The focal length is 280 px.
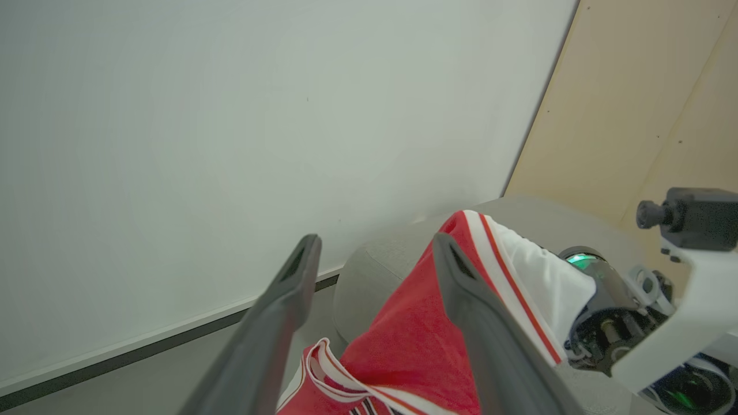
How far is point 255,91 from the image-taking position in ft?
1.84

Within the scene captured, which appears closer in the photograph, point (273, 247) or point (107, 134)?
point (107, 134)

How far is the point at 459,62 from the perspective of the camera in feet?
3.10

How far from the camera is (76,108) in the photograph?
39.5cm

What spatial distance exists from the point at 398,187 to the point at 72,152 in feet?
2.70

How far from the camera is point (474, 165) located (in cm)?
133.1

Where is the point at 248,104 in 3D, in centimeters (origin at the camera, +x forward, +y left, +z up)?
(56.1, 24.4, 23.8)

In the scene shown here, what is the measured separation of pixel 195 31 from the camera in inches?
17.88

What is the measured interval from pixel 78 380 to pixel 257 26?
2.600 feet

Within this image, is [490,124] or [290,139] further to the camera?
[490,124]

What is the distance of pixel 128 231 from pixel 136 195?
0.244ft

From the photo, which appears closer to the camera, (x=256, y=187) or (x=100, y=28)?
(x=100, y=28)

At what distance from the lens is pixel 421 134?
0.97m

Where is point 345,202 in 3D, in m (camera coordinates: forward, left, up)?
(0.859, 0.075, 0.058)

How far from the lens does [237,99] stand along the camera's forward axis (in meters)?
0.54

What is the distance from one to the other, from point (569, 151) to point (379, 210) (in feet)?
2.73

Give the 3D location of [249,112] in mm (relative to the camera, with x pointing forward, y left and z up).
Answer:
(569, 246, 223)

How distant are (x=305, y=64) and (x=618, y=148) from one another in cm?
111.1

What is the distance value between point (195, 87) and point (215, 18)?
121mm

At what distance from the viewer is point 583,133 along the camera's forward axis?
3.551ft

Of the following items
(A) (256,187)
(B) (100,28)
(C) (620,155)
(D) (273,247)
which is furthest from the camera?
(C) (620,155)

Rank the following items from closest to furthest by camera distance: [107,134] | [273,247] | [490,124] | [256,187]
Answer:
[107,134] → [256,187] → [273,247] → [490,124]

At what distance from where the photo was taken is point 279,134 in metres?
0.63
